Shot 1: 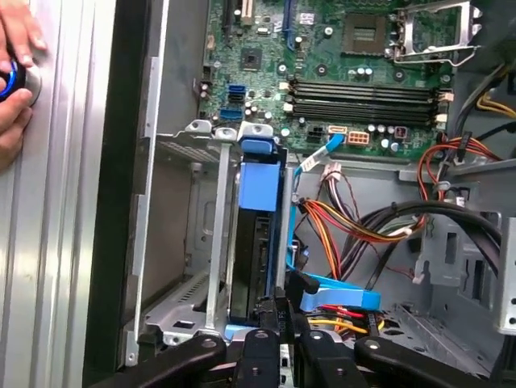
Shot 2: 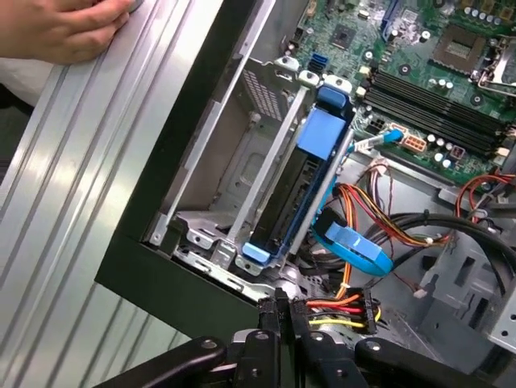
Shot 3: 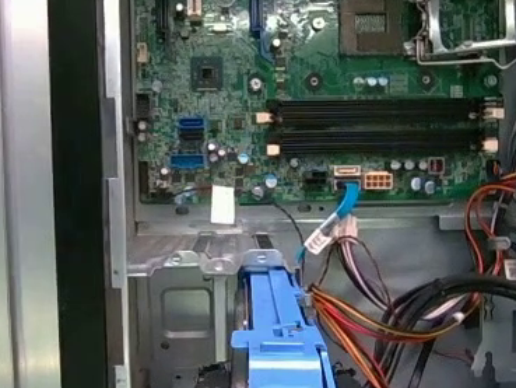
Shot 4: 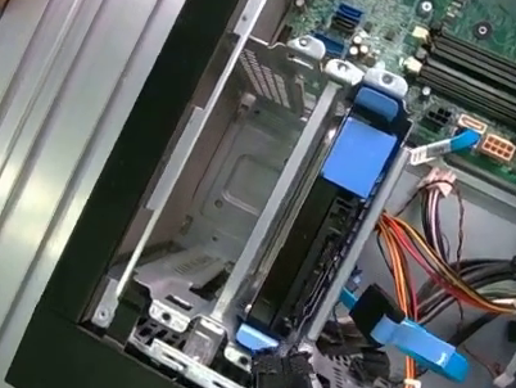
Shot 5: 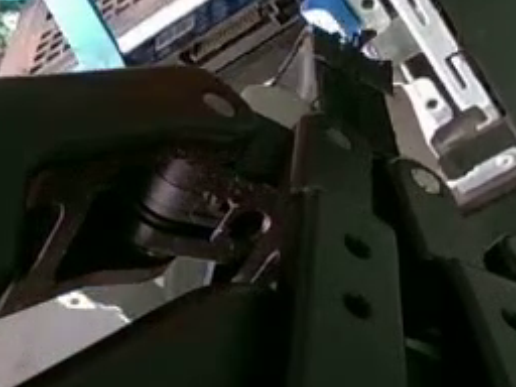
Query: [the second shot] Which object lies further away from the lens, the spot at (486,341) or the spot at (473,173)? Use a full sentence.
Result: Between the spot at (486,341) and the spot at (473,173), the greater distance from the camera belongs to the spot at (473,173).
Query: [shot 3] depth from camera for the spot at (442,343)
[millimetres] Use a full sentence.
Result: Looking through the camera, the spot at (442,343) is about 395 millimeters away.
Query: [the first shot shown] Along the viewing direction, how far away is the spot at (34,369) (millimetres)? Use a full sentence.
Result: The estimated depth of the spot at (34,369) from the camera is 355 millimeters.
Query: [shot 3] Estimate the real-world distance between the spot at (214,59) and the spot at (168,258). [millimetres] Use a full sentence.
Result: The segment joining the spot at (214,59) and the spot at (168,258) has a length of 177 millimeters.
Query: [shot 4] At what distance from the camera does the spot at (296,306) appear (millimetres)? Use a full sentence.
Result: The z-distance from the camera to the spot at (296,306) is 205 millimeters.
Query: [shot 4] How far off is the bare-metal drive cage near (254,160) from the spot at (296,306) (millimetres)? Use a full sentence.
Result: The distance separating the spot at (296,306) and the bare-metal drive cage near (254,160) is roughly 169 millimeters.
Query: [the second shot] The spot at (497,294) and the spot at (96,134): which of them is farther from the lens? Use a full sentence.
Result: Comparing the spot at (497,294) with the spot at (96,134), the object at greater depth is the spot at (96,134).
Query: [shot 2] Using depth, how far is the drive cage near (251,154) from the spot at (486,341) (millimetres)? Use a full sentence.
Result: The distance from the drive cage near (251,154) to the spot at (486,341) is 260 millimeters.
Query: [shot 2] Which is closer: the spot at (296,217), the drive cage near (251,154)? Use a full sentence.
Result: Of the drive cage near (251,154) and the spot at (296,217), the one nearer the lens is the spot at (296,217).
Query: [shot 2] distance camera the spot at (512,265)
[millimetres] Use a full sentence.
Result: The depth of the spot at (512,265) is 212 millimeters.
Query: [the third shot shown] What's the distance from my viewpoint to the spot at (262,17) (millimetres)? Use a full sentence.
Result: Measured from the camera, the spot at (262,17) is 365 millimeters away.
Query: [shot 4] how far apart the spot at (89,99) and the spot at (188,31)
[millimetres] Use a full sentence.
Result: Taking depth into account, the spot at (89,99) and the spot at (188,31) are 212 millimeters apart.
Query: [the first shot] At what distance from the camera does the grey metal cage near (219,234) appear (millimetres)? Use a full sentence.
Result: From the lens, the grey metal cage near (219,234) is about 183 millimeters away.
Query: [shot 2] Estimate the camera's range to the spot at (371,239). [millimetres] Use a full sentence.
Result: Looking through the camera, the spot at (371,239) is about 277 millimeters away.
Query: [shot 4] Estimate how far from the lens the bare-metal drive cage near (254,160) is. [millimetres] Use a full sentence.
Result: The bare-metal drive cage near (254,160) is at a depth of 359 millimeters.
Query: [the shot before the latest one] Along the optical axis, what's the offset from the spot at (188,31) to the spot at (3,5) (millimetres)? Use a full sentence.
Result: Depth-wise, the spot at (3,5) exceeds the spot at (188,31) by 194 millimeters.
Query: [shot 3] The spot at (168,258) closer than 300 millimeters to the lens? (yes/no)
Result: yes
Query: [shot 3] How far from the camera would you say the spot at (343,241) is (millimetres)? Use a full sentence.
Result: From where the picture was taken, the spot at (343,241) is about 368 millimeters away.
